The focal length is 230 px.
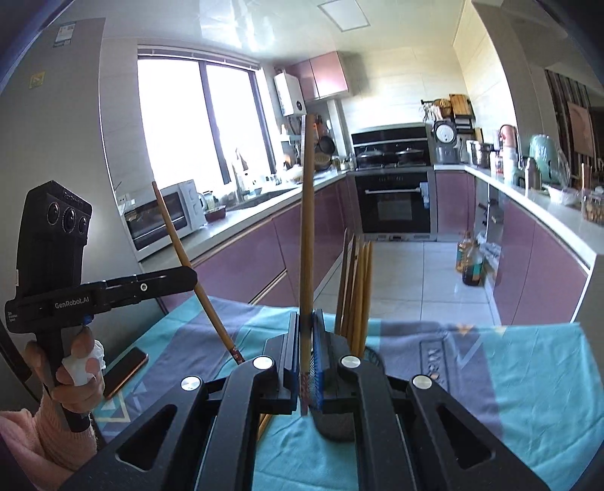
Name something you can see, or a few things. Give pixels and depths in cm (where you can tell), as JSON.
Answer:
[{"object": "phone", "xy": [125, 368], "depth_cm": 34.6}, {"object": "black mesh holder", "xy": [339, 422]}]

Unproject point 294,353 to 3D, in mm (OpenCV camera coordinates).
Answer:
(-4, 36, 86)

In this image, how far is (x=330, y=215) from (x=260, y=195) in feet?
2.064

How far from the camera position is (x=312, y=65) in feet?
6.672

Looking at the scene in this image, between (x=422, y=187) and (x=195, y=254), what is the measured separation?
6.894ft

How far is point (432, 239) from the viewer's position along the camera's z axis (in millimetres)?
2202

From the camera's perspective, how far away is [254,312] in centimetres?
49.1

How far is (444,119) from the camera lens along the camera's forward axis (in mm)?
1867

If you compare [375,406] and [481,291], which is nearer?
[375,406]

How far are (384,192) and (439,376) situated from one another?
7.381 feet

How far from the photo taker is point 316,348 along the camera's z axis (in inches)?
3.48

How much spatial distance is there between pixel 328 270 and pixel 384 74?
240.4 centimetres

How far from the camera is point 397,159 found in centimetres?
213.5

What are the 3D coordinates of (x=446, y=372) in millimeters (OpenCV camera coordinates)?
(199, 155, 250)

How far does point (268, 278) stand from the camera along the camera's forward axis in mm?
1240

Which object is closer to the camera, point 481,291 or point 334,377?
point 334,377

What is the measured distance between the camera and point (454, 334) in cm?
29.8

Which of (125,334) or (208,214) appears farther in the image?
(208,214)
